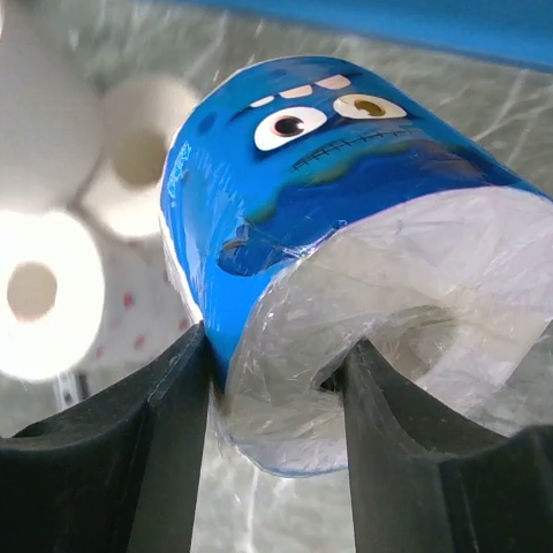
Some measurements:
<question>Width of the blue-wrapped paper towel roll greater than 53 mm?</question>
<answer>Yes.</answer>
